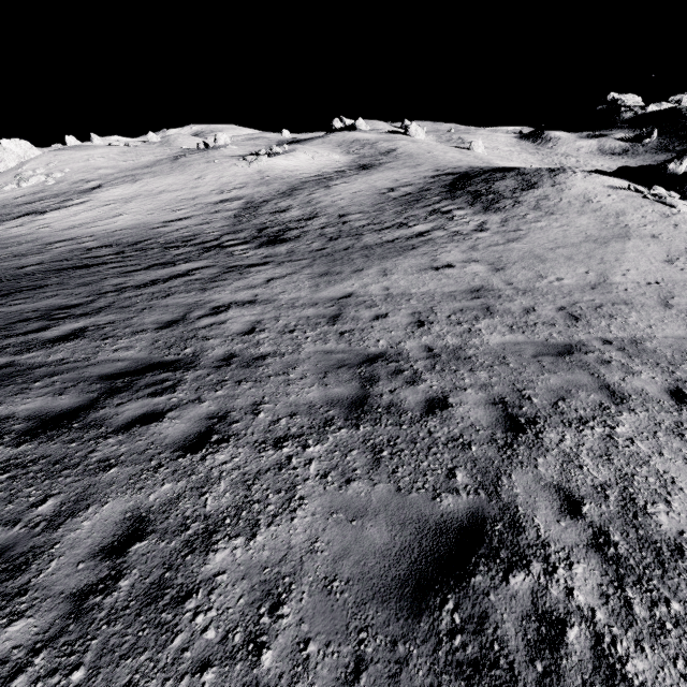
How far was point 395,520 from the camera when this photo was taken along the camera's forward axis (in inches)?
126

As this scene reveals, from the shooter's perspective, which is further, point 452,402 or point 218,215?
point 218,215

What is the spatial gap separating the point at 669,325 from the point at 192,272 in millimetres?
14882

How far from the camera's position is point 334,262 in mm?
13898

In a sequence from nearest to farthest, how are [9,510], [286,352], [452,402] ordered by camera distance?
[9,510], [452,402], [286,352]

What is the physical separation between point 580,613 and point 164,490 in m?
3.70

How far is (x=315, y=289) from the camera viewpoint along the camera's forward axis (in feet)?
36.4

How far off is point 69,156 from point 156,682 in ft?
178

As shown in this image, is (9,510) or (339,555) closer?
(339,555)

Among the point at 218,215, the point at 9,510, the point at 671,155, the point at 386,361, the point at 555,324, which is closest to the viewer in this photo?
the point at 9,510

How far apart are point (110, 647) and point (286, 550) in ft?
4.11

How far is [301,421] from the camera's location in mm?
4742

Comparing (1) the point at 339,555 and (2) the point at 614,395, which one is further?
(2) the point at 614,395

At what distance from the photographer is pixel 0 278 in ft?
44.7

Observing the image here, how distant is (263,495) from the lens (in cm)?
347

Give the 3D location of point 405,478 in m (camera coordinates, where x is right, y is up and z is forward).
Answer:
(0.67, -1.46, 3.72)

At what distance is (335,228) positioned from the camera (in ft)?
64.7

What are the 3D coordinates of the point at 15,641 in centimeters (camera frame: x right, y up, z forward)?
(-213, -193, 223)

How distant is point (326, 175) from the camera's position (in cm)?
3681

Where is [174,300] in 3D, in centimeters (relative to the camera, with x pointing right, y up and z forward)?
(-508, 131, 1031)

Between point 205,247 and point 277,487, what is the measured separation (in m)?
16.5

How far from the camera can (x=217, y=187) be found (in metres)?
32.9

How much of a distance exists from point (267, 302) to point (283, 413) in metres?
5.76
